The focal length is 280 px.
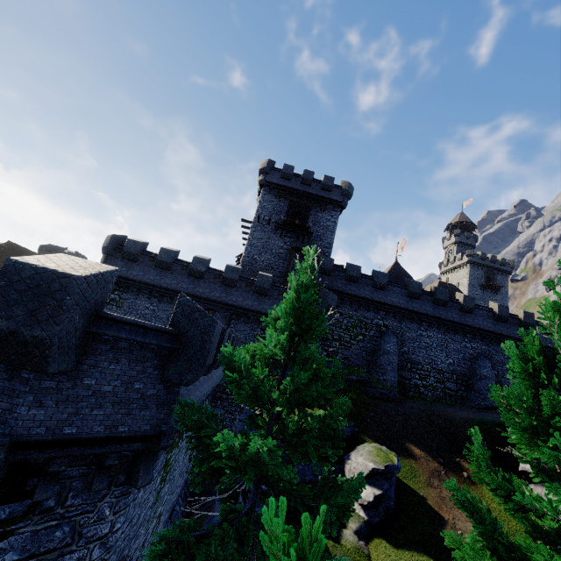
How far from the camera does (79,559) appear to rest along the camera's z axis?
20.6 feet

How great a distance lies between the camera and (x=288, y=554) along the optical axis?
2455 millimetres

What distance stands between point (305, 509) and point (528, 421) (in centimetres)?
461

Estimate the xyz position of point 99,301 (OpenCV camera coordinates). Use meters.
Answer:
(-3.84, 0.44, 5.96)

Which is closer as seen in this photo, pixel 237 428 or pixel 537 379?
pixel 537 379

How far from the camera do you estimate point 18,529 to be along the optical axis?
551 cm

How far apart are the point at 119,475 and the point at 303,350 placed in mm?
5506

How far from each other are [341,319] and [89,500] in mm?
25178

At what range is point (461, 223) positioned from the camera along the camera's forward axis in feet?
259

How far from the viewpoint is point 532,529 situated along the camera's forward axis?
18.6 ft

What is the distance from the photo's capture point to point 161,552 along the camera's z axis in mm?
4285

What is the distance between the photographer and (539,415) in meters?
5.21

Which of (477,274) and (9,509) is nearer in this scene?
(9,509)

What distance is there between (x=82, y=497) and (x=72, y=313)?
4460 millimetres

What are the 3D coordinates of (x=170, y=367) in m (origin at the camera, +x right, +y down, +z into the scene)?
(-2.82, 2.24, 7.20)

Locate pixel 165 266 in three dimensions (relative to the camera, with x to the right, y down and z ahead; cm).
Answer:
(-1023, -128, 2489)

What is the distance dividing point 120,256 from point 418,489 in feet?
88.1

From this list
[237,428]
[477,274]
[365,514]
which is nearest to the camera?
[365,514]

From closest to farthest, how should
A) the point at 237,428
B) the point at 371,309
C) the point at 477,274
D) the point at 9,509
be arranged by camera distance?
the point at 9,509 < the point at 237,428 < the point at 371,309 < the point at 477,274

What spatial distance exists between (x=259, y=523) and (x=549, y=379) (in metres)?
6.97

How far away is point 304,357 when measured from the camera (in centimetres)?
654

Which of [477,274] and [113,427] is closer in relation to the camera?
[113,427]

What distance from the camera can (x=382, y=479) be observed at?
11.9 meters
